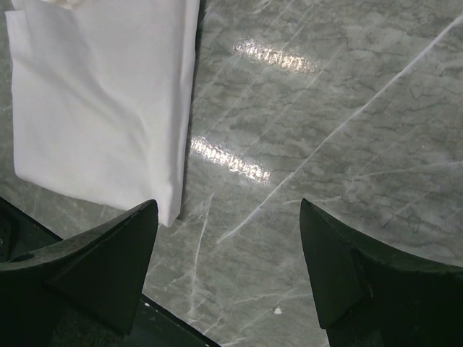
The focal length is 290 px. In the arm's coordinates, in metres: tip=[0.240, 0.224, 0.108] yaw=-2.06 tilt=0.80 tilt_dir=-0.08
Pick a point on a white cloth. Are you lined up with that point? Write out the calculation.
White cloth: pixel (103, 66)
Spot straight below the gripper: (275, 177)
Offset right in the image ≈ -0.153 m
Offset up in the image ≈ 0.095 m
Image right, in the arm's axes = (cos(yaw), sin(yaw)) = (cos(-2.06), sin(-2.06)) = (-0.470, -0.883)
Image up, in the arm's axes = (-sin(yaw), cos(yaw)) = (0.883, -0.470)
Move = offset right · image right + offset up · image up = -0.153 · (-0.470, -0.883) + 0.095 · (0.883, -0.470) = (0.156, 0.090) m
New position = tip + move = (0.240, 0.224) + (0.156, 0.090) = (0.396, 0.314) m
Length of the move = √(0.156² + 0.090²) = 0.180 m
Lined up (within 0.02 m)? 0.180 ≥ 0.02, so no
